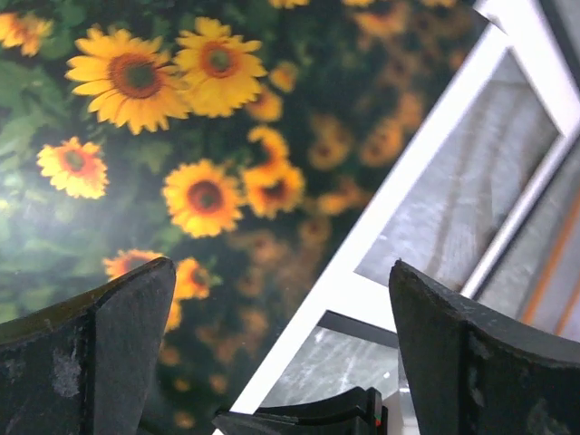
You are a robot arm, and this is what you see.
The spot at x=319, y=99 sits 29 centimeters from the camera.
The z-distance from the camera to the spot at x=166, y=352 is 31 centimeters.
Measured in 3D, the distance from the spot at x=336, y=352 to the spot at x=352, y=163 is 30 centimeters.
